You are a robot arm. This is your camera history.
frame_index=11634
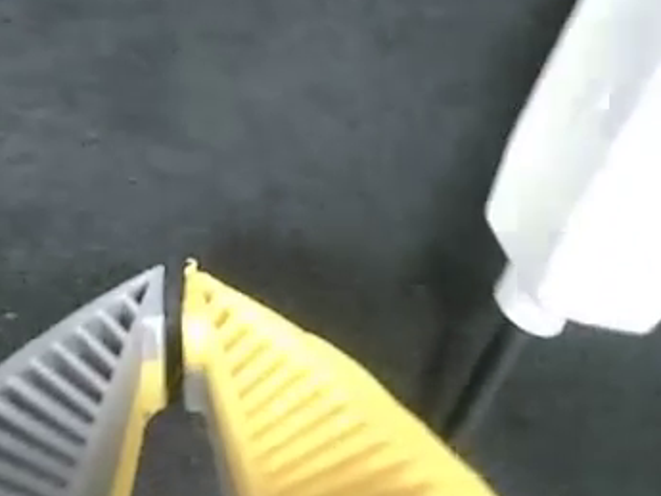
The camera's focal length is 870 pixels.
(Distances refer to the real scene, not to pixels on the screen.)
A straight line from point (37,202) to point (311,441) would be 6.4 cm long.
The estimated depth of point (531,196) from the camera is 12.9 cm.
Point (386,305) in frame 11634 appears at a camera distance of 15.3 cm.
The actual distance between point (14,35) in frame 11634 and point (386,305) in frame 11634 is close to 7.6 cm.
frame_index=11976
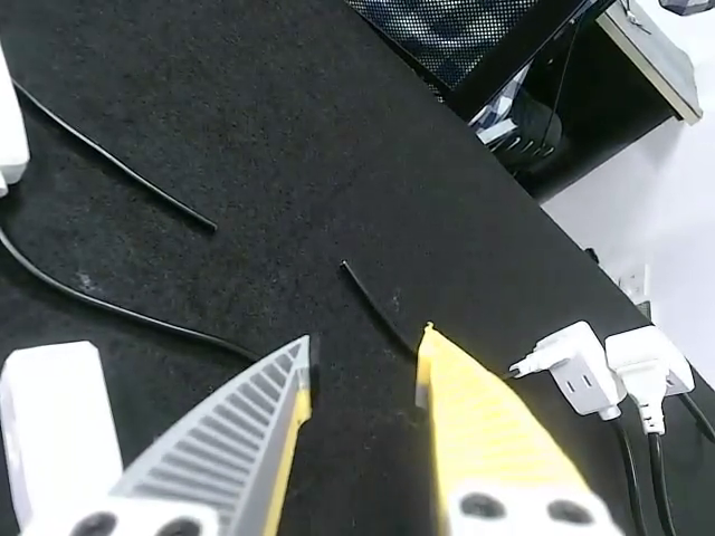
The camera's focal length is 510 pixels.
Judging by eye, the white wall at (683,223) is 147.2 cm from the camera.
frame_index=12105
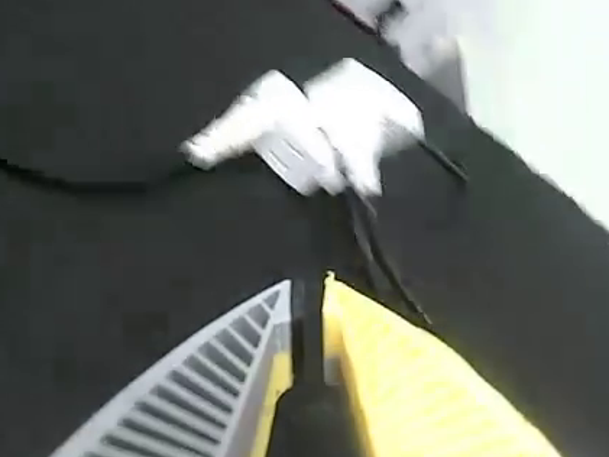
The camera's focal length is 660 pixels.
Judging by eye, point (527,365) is 37.5 cm from the camera.
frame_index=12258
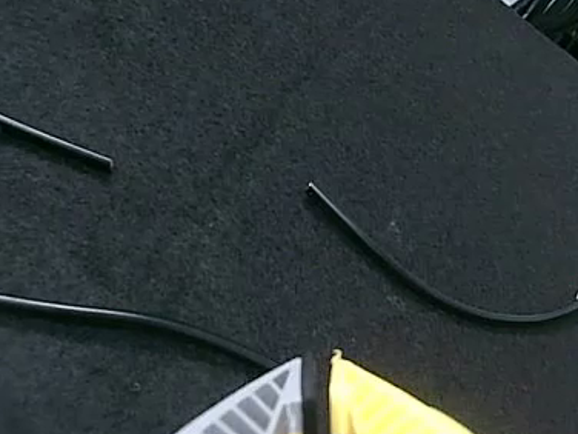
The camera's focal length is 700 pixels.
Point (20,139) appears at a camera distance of 20.8 cm.
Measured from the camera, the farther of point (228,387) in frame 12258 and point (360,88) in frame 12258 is point (360,88) in frame 12258.
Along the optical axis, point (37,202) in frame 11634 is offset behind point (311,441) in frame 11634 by 3.6 cm.
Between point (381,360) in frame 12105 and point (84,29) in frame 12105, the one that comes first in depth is point (381,360) in frame 12105.
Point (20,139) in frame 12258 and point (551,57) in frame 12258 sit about 28.4 cm from each other.
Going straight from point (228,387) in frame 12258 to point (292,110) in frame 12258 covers 11.5 cm.
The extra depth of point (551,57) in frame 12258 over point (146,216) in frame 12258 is 16.7 cm.
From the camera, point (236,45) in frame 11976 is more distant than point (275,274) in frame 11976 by 6.2 cm.
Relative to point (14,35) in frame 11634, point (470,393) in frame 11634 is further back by 4.2 cm.
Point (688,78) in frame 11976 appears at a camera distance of 147.2 cm.
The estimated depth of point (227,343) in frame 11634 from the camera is 11.9 cm.
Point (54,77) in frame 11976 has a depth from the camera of 20.9 cm.
